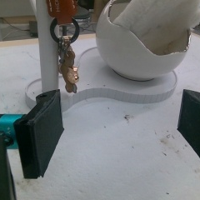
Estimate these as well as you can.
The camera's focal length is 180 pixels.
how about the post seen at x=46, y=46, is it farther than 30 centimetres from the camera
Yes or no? No
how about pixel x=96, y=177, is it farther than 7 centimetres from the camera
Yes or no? Yes
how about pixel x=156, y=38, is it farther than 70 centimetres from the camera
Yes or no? No
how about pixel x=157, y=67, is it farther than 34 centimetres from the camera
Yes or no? No
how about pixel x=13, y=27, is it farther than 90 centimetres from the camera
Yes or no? Yes
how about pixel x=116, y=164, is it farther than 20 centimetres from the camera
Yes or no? No
